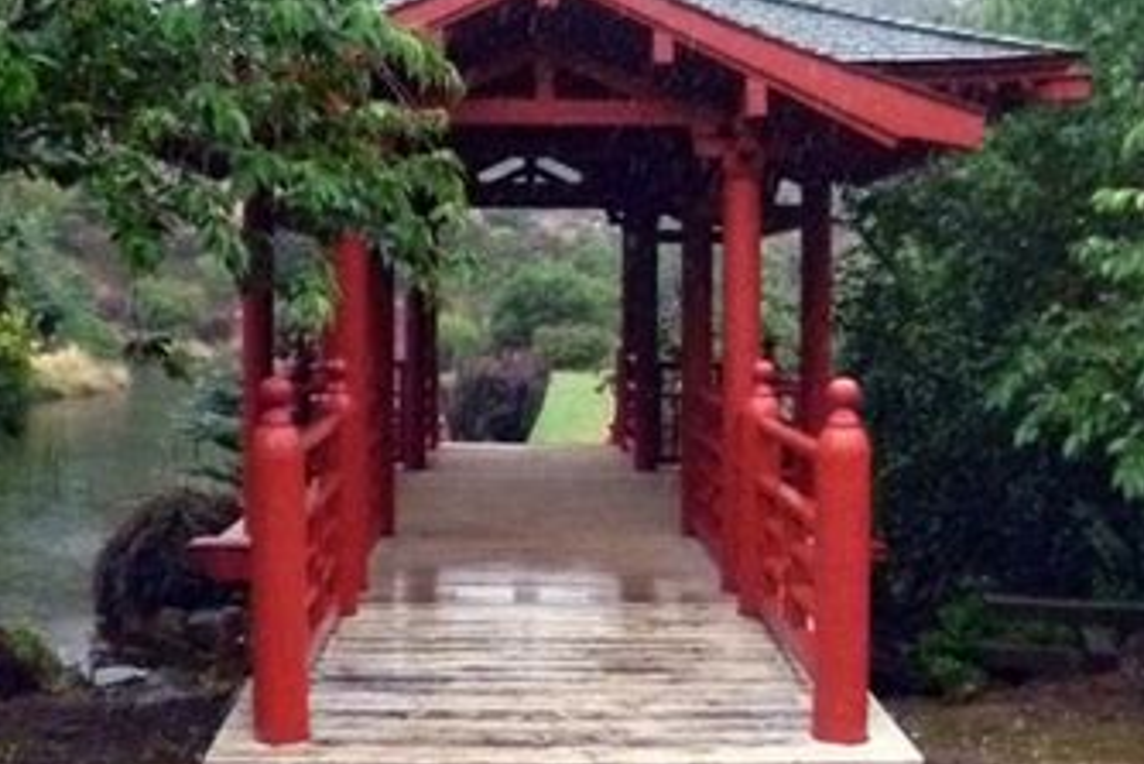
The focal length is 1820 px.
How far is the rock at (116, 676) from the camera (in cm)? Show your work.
Edges: (89, 681), (150, 672)
Real size ~ 35.7 cm
Apparent size = sqrt((150 - 89)**2 + (681 - 672)**2) = 62 px
Distance = focal length * real size / apparent size = 1820 * 35.7 / 62 = 1048.0 cm
